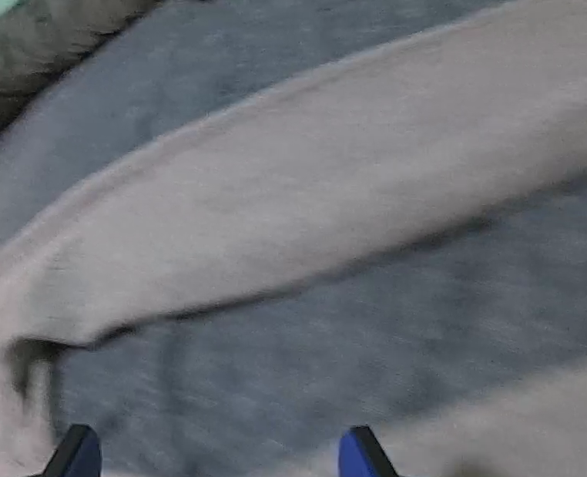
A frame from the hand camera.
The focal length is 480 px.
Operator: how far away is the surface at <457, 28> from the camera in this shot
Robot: about 285 millimeters
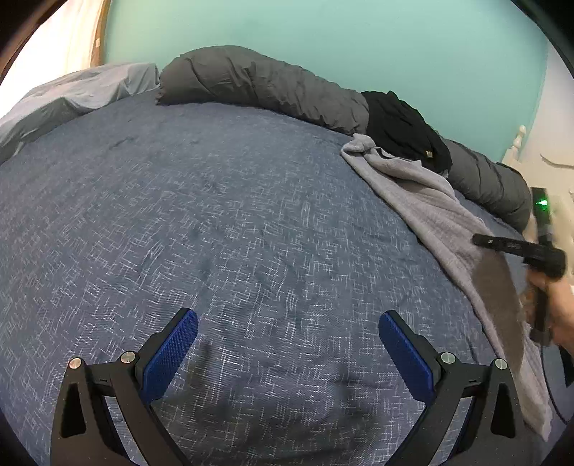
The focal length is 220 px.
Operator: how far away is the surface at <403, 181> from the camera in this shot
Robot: about 449 millimeters
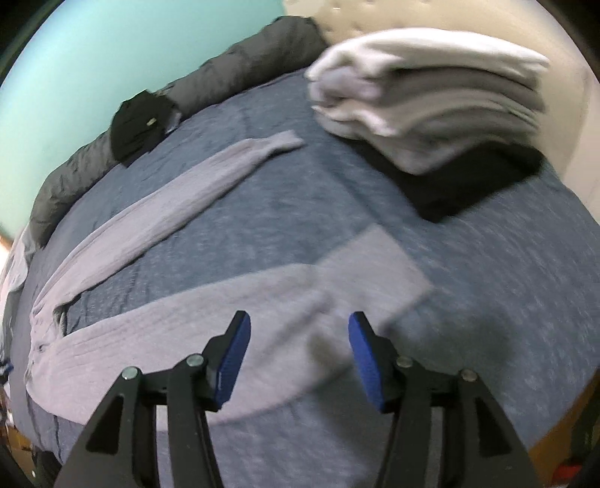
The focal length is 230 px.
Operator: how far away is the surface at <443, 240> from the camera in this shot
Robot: about 197 millimeters
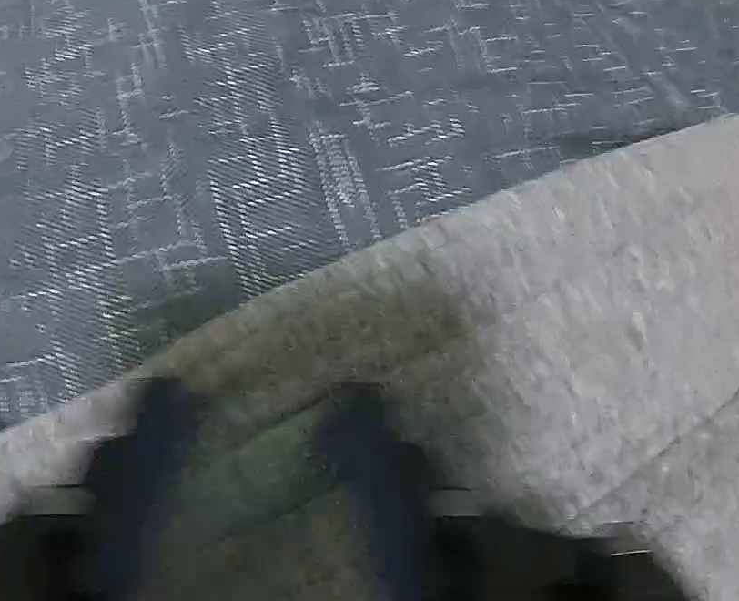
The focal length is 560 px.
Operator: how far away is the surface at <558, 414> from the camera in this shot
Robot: about 130 millimeters
